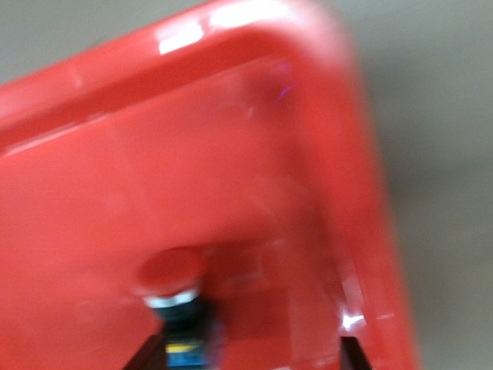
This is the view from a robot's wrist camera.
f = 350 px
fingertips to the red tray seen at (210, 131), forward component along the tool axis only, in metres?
0.021 m
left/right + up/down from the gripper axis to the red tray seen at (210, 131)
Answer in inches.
0.9 in left, then 4.1 in up
